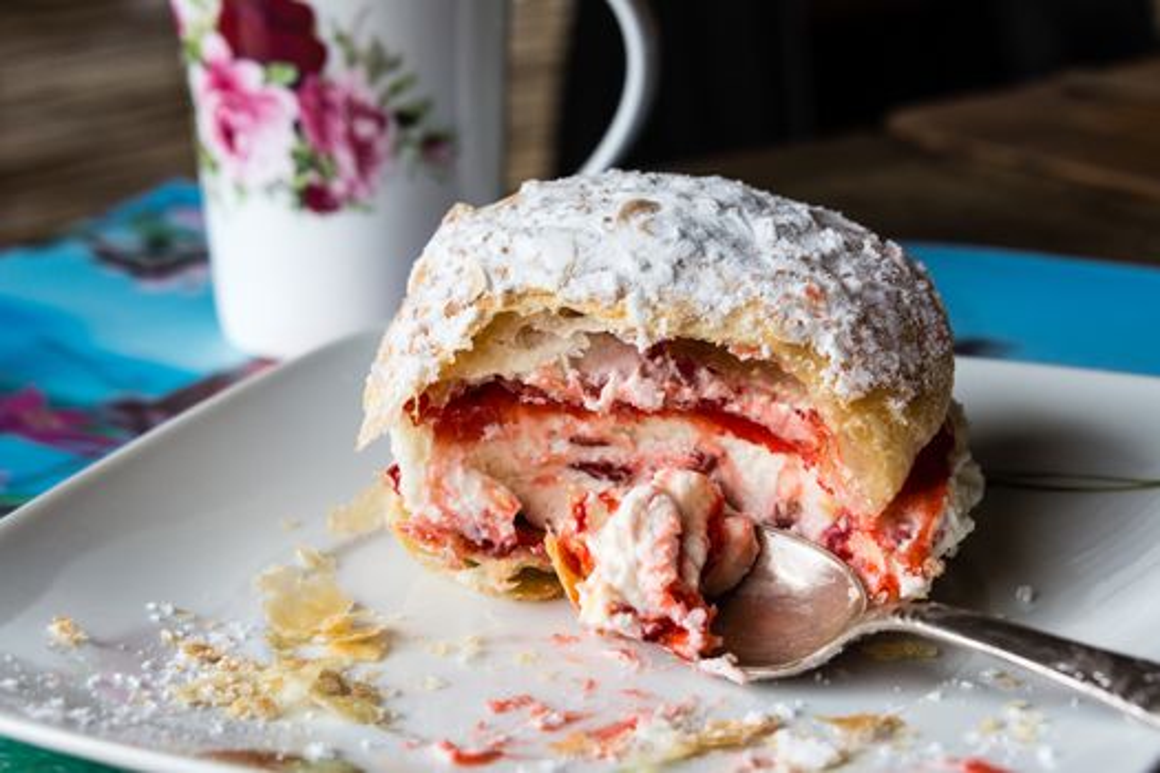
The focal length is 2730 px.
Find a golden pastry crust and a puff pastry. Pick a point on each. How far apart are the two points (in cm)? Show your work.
Golden pastry crust: at (688, 297), depth ≈ 39.5 cm
Puff pastry: at (666, 398), depth ≈ 41.2 cm
Offset in the image plane ≈ 1.5 cm
Depth offset = 41.2 - 39.5 = 1.7 cm
Straight-line distance = sqrt(offset in the image plane^2 + depth offset^2) = sqrt(1.5^2 + 1.7^2) = 2.3 cm
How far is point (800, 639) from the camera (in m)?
0.389
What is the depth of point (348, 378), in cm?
47.8
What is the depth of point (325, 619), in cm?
40.4
